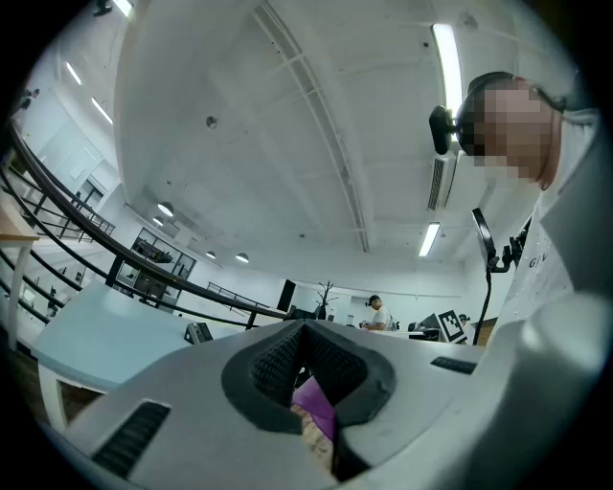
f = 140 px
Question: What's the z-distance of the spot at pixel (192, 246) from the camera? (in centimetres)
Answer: Approximately 531.3 centimetres.

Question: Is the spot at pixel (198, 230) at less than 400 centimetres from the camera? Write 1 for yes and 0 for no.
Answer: 0

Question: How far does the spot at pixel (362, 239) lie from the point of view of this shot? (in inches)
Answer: I'd estimate 155.3 inches.

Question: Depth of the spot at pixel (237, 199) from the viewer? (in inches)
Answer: About 152.5 inches.

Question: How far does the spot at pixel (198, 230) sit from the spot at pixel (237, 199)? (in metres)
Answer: Looks like 3.072 metres.

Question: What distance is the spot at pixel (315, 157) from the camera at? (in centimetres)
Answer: It's 239.6 centimetres away.

